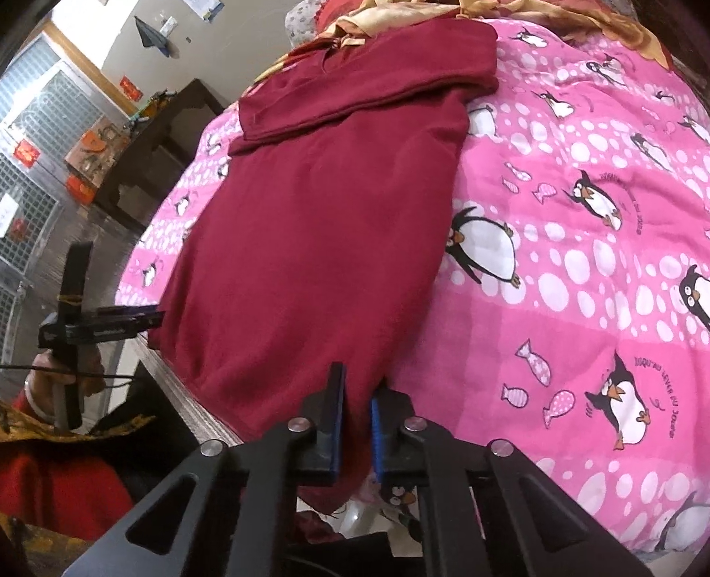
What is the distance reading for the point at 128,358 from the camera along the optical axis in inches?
60.76

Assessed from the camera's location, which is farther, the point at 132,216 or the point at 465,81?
the point at 132,216

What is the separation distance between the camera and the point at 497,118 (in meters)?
0.187

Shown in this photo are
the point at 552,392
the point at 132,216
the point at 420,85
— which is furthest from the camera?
the point at 132,216

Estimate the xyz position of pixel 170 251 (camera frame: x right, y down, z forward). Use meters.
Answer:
(-0.294, -0.061, 0.375)

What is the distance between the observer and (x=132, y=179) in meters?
1.156

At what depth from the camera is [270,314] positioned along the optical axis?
0.184 meters

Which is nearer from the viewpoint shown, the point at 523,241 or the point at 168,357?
the point at 523,241

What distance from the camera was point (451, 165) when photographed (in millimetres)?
173

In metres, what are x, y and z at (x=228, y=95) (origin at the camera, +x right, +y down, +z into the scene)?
(-0.862, -1.326, 1.444)

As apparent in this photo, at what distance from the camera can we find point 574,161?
0.155 m

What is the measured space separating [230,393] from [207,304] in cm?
9.1

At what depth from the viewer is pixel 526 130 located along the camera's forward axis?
7.04 inches

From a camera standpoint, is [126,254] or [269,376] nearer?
[269,376]

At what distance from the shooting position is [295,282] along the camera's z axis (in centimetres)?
19.1

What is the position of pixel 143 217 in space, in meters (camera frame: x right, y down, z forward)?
(-1.768, -0.612, 1.812)

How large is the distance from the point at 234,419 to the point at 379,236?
0.152 metres

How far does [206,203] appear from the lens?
1.263 feet

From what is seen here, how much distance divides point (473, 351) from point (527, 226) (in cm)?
8.7

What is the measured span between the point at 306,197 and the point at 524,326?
20.0 centimetres

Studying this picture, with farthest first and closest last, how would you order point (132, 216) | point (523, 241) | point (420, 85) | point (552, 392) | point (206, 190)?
point (132, 216) → point (206, 190) → point (420, 85) → point (523, 241) → point (552, 392)

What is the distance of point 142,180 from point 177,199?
1.283 metres

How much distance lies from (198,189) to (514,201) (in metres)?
0.483
